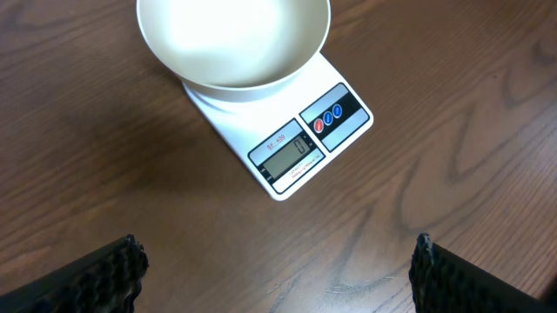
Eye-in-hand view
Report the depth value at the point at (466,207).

About 32.6 cm.

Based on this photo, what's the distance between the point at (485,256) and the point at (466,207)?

Around 5.6 cm.

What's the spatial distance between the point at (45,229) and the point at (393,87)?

It comes to 41.7 cm.

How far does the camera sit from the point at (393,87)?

Close to 35.9 cm.

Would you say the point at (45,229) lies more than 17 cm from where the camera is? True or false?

True.

